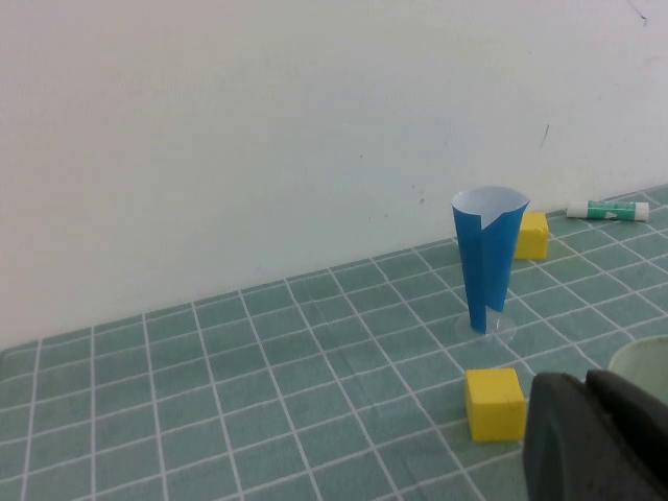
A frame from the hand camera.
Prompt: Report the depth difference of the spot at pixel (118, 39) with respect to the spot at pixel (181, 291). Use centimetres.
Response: -13.0

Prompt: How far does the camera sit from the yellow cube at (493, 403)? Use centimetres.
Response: 44.9

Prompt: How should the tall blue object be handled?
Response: Grip it gently and keep it upright

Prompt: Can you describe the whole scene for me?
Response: A green surface marked with a pale grid sits against a plain whitish wall. On it are two yellow blocks, a tall blue item on a clear round base, and a small green and white tube. At the lower right, dark gripper fingers are in front of a pale green rounded object that is partly out of view.

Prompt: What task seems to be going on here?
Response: Possibly picking up tabletop objects; unclear which

